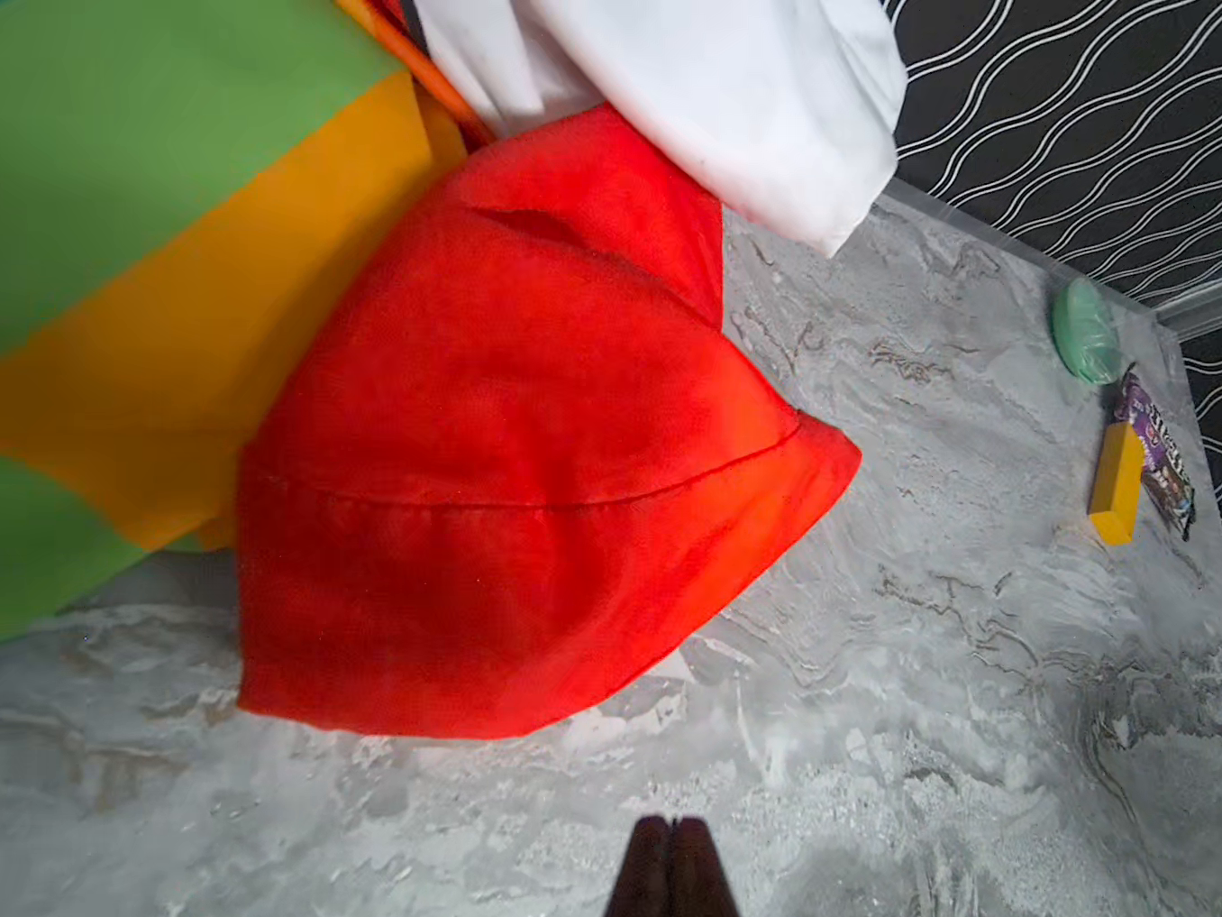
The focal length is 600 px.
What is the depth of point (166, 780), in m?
0.136
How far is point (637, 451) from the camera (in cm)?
13.2
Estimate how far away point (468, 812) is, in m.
0.168
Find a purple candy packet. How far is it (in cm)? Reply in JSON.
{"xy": [1168, 482], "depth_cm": 47.5}
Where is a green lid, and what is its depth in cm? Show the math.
Pixel: (1083, 328)
Edge pixels: (1068, 285), (1101, 384)
Apparent size = √((1101 - 1068)² + (384 - 285)²) = 104 px
True size ≈ 7.0 cm
Distance = focal length · true size / apparent size = 600 · 7.0 / 104 = 40.4 cm
